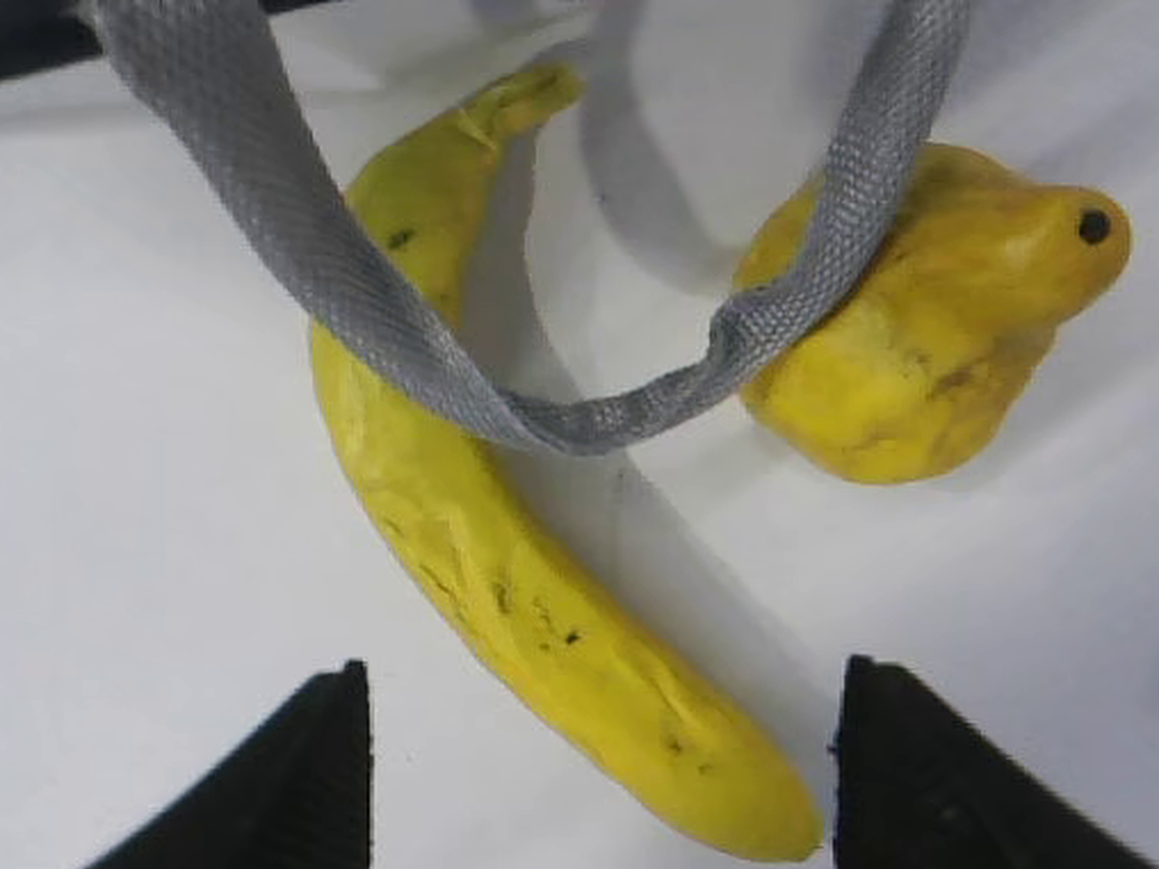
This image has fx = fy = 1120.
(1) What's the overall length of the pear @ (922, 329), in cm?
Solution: It's about 7.1 cm long.
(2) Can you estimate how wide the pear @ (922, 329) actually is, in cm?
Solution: roughly 3.9 cm
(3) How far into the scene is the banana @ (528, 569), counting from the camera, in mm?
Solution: 237 mm or so.
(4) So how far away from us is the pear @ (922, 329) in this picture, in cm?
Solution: I'd say 21.9 cm.
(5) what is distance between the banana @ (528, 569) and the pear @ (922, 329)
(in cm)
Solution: 9.4 cm
